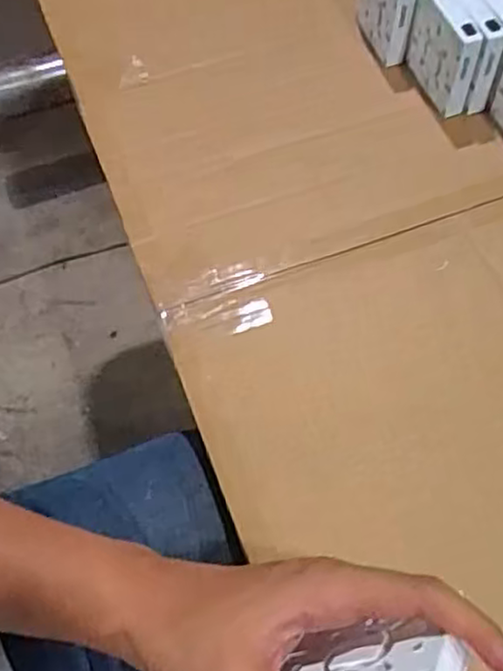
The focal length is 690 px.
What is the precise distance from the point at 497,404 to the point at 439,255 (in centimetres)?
14.0

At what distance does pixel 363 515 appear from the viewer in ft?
1.56

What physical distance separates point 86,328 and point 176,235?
2.891 ft

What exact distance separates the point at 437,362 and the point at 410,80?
0.33 m

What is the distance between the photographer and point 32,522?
356 mm

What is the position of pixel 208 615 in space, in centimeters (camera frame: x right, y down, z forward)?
(-1.9, 12.2, 30.5)

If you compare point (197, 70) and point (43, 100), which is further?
point (43, 100)

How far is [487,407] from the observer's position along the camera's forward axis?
493mm

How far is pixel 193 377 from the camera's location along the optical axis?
1.747 ft

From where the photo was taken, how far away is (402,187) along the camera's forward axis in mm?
624

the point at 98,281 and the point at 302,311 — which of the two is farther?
the point at 98,281

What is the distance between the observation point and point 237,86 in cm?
69.1

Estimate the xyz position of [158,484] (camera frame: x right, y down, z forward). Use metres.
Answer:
(-0.066, 0.106, 0.500)

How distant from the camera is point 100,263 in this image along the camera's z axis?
1.51 m

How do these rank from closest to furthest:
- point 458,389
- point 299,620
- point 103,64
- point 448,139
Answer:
1. point 299,620
2. point 458,389
3. point 448,139
4. point 103,64

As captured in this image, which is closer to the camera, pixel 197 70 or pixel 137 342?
pixel 197 70

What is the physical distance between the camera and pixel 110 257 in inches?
59.68

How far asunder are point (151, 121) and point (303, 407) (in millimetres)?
333

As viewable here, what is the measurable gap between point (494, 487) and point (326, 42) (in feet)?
1.63

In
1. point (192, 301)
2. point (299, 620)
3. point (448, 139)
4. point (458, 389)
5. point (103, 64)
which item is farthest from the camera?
point (103, 64)

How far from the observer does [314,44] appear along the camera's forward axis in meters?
0.73

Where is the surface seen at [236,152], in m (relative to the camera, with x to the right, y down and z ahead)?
(-0.014, -0.172, 0.646)

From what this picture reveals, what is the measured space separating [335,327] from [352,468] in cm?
11.4
